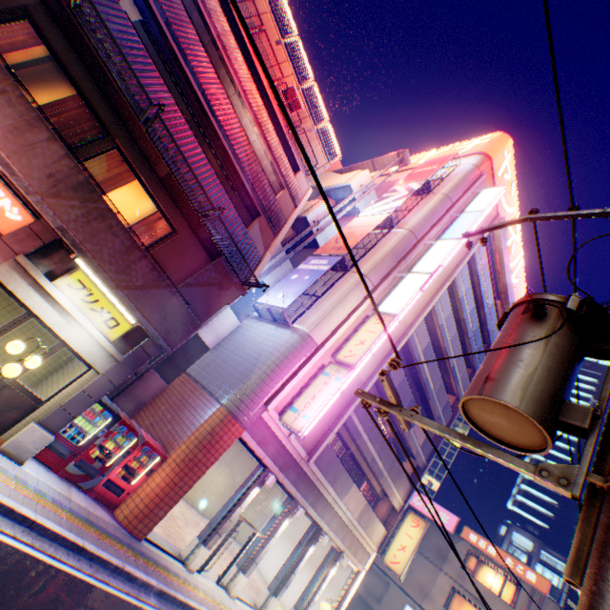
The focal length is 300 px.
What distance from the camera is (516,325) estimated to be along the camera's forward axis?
338 cm

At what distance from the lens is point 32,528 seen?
6.61 metres

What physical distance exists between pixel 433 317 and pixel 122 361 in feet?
60.4

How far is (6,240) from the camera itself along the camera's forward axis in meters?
7.02

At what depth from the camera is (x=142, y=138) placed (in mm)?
8273

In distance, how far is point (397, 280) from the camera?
661 inches

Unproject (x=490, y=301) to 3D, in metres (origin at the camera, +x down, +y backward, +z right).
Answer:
(-0.28, -25.31, 15.39)

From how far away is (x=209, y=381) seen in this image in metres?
13.4

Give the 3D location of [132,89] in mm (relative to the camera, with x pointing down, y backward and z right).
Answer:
(-5350, -7559, -4264)

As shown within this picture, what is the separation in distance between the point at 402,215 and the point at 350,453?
14707 millimetres

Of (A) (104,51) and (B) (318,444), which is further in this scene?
(B) (318,444)

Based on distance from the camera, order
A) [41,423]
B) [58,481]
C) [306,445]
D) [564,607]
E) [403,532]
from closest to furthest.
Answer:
1. [41,423]
2. [58,481]
3. [306,445]
4. [403,532]
5. [564,607]

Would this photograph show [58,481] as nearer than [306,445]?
Yes

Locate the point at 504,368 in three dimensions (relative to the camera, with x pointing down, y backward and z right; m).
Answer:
(0.62, -3.00, 1.96)

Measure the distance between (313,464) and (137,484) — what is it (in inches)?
289

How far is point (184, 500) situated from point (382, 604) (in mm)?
19174

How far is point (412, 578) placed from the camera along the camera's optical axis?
24766 mm

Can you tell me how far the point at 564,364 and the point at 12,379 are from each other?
10818mm

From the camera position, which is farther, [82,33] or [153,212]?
[153,212]

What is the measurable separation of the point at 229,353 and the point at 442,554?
25832 mm

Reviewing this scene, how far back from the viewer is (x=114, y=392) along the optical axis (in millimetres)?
13219

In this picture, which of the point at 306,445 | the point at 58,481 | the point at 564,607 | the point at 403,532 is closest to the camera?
the point at 58,481

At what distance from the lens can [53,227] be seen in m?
7.35
